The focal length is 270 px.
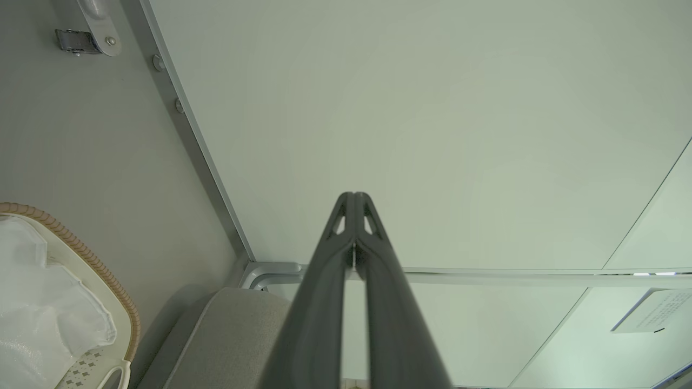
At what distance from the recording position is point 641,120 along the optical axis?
502 mm

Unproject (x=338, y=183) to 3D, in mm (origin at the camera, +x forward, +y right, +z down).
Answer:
(678, -21, -4)

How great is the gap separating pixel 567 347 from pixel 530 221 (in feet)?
2.89

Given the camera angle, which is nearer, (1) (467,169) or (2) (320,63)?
(2) (320,63)

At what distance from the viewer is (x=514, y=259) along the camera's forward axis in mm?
781

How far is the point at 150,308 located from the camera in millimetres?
562

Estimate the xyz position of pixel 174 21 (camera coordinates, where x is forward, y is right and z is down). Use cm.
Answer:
(49.1, -33.3, -31.7)

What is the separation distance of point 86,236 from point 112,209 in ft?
0.22

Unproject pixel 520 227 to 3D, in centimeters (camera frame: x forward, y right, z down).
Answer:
(70.0, 46.7, 11.3)

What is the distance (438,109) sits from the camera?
54.1 cm

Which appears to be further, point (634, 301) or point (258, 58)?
point (634, 301)

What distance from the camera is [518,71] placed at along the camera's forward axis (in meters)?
0.48

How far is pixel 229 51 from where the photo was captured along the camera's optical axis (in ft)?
1.69

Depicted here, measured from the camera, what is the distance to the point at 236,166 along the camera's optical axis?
2.209 feet

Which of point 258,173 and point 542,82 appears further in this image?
point 258,173

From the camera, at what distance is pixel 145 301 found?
0.55 metres

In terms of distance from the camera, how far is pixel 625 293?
2.843 feet

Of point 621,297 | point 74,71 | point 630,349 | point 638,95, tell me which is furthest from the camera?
point 630,349

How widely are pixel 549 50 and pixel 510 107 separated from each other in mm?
113

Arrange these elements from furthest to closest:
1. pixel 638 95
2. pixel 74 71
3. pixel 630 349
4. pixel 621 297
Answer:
pixel 630 349 > pixel 621 297 > pixel 638 95 > pixel 74 71

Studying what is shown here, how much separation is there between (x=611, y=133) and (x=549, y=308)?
0.68 m

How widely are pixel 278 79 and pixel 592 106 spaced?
62.8cm

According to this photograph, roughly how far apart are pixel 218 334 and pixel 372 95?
60.7 centimetres
